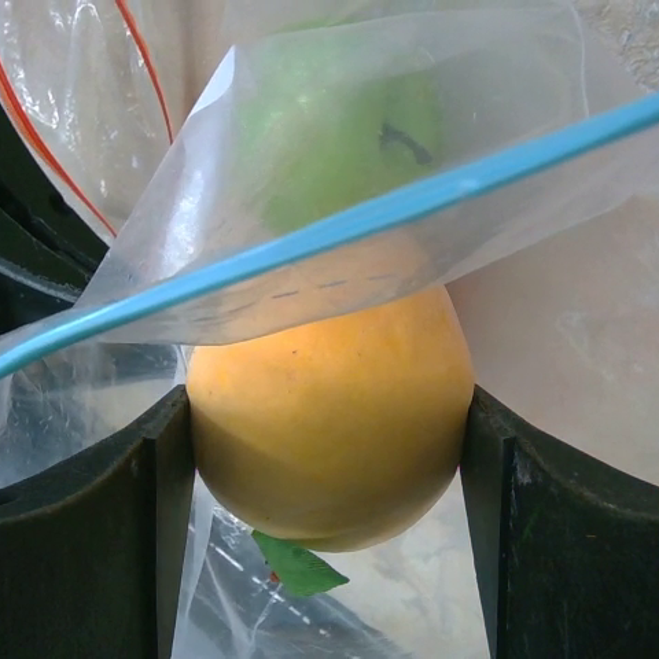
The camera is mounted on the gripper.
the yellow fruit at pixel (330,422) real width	6.7 centimeters
